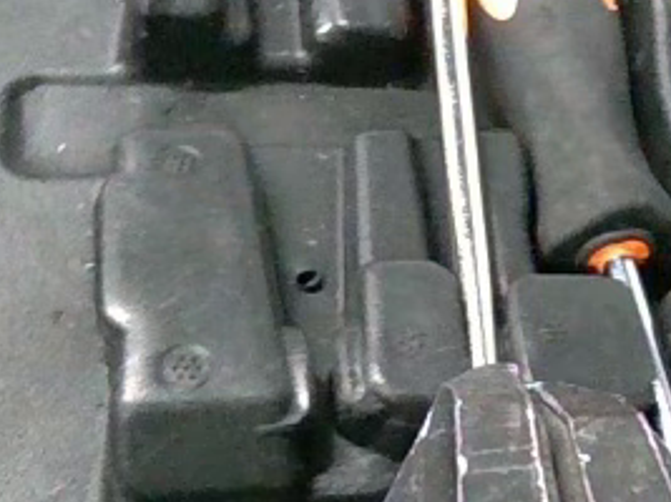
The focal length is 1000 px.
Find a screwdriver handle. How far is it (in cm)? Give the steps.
Location: (549, 33)
Endpoints: (481, 58), (619, 20)
Size in the image = sqrt((619 - 481)^2 + (58 - 20)^2) = 143 px
Physical size: about 2.2 cm
Depth = focal length * physical size / size in the image = 1000 * 2.2 / 143 = 15.4 cm
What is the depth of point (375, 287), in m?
0.123
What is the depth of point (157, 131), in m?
0.126
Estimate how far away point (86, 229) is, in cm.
13.9
